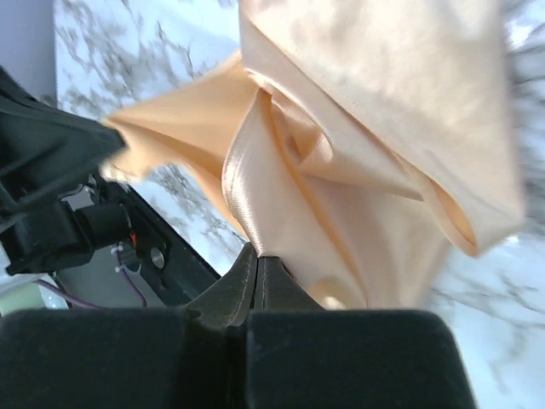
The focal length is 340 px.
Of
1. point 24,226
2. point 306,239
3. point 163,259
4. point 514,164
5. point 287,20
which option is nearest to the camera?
point 306,239

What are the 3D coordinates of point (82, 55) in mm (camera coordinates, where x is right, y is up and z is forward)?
(-268, 209, 460)

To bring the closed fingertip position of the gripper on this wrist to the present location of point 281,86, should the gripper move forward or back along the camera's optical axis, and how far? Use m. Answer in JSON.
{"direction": "forward", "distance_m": 0.051}

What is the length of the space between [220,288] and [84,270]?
67.1 cm

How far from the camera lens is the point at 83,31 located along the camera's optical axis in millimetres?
442

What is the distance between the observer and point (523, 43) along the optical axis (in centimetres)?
17.7

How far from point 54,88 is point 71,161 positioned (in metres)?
0.497

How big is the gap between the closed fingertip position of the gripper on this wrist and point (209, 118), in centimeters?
11.0

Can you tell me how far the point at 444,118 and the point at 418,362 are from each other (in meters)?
0.197

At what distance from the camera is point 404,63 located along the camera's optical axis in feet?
0.655

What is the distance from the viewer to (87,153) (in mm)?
210

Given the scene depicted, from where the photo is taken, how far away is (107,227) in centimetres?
45.0

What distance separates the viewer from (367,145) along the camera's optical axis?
198 millimetres

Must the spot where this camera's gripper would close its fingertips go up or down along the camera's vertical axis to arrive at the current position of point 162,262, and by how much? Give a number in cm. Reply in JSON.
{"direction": "down", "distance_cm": 5.8}

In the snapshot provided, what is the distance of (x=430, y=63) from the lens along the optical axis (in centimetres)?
19.3

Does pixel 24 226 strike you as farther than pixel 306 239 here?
Yes

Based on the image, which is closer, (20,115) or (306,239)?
(306,239)

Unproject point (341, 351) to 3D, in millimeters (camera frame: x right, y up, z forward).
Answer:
(6, -14, 31)

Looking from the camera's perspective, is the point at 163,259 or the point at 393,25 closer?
the point at 393,25

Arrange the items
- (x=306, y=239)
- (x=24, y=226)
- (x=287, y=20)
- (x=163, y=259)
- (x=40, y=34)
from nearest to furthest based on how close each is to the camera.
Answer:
1. (x=306, y=239)
2. (x=287, y=20)
3. (x=24, y=226)
4. (x=163, y=259)
5. (x=40, y=34)

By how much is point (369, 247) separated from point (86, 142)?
7.80 inches

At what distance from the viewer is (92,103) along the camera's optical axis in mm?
477

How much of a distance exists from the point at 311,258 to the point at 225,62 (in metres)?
0.235

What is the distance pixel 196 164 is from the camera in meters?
0.210

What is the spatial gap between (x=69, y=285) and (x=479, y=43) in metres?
0.831

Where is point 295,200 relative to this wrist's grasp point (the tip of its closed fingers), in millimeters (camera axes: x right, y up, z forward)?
(16, 22, 9)

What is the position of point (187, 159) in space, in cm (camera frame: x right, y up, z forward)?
(-5.5, 2.9, 21.0)
